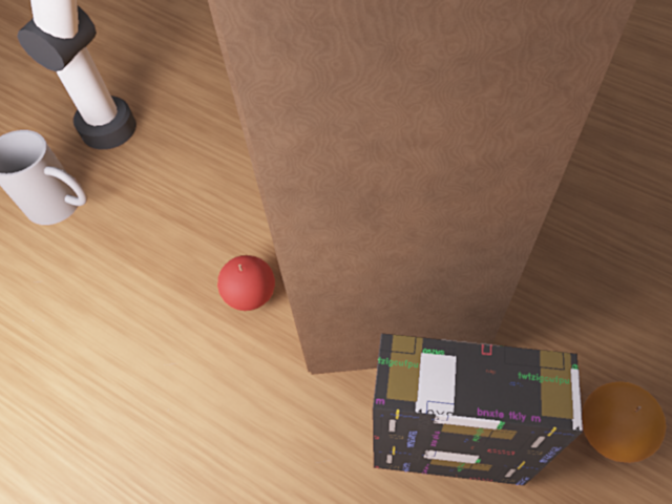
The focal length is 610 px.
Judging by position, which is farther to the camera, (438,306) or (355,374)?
(355,374)

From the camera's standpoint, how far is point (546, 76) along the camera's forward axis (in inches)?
12.47

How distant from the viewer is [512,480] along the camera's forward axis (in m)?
0.579

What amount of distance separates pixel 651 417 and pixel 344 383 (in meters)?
0.307

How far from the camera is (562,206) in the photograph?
2.514ft

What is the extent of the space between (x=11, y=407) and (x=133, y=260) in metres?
0.205

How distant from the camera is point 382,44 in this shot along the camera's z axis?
0.294 m

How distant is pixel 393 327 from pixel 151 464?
0.286 meters

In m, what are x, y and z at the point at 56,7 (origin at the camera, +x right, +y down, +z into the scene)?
(-0.298, -0.261, 0.667)

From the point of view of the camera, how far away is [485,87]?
1.055 feet

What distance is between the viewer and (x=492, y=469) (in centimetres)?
55.3

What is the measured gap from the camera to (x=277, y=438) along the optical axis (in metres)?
0.634

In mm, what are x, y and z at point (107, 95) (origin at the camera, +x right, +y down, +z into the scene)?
(-299, -206, 817)

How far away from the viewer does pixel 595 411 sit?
0.572 meters

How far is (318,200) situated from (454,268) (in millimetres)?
148

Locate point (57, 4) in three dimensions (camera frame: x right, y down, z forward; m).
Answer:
(-0.295, -0.263, 0.663)

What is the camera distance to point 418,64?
1.003 ft

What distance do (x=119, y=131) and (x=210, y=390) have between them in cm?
38.9

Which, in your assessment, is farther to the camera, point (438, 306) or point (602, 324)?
point (602, 324)

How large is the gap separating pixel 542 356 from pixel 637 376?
26.3cm
